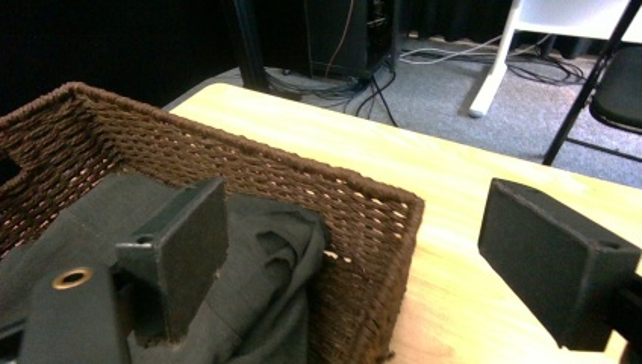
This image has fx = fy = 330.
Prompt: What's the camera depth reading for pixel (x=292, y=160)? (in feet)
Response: 0.8

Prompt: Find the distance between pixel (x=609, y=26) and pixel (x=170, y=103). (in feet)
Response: 5.9

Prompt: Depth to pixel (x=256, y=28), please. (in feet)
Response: 4.6

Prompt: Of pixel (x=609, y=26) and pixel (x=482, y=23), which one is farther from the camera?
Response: pixel (x=482, y=23)

